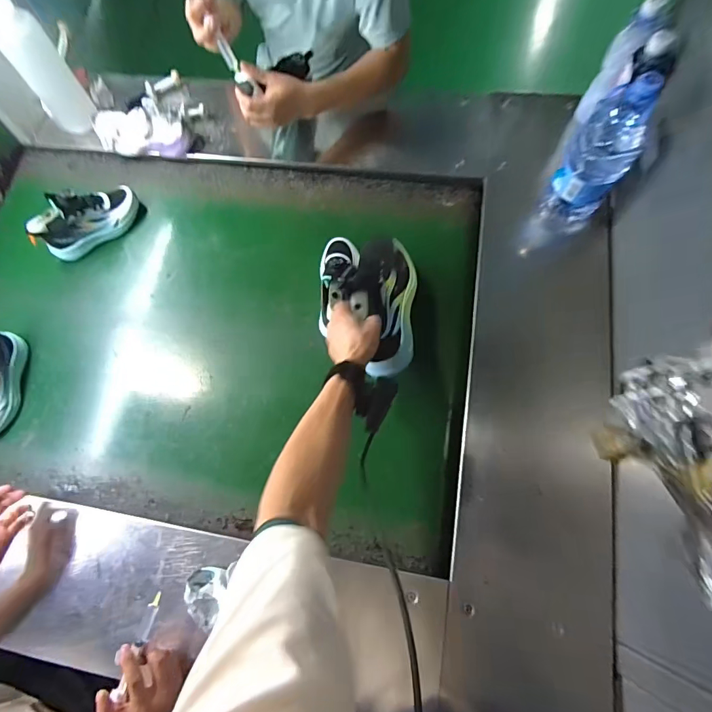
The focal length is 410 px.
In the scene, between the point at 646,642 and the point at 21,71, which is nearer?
the point at 646,642

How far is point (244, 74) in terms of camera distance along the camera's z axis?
0.782 meters

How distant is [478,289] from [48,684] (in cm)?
118.5

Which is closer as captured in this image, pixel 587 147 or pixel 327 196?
pixel 587 147

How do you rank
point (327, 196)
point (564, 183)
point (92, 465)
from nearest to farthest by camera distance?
1. point (92, 465)
2. point (564, 183)
3. point (327, 196)

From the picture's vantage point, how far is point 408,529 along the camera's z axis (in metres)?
0.707

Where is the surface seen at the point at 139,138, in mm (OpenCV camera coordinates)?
(-506, -503, 945)

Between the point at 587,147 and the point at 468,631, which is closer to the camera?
the point at 468,631

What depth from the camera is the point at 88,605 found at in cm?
63.4

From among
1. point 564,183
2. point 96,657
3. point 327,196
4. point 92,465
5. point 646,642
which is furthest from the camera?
point 327,196

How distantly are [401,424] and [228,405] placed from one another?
0.331m

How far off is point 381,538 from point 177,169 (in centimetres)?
92.2

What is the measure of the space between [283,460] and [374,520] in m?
0.373

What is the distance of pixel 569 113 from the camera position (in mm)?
974

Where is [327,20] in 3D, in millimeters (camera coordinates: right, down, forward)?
(-62, -693, 885)

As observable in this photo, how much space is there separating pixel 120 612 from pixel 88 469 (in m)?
0.259

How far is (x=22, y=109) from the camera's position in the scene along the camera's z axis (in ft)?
3.095

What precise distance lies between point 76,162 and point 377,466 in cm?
99.3

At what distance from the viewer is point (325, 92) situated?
2.812 feet

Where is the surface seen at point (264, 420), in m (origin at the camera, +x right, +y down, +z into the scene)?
(-0.178, 0.126, 0.767)

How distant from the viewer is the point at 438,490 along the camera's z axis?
28.94 inches

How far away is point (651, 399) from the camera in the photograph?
31.0 cm

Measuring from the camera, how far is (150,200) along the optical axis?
92.1 cm
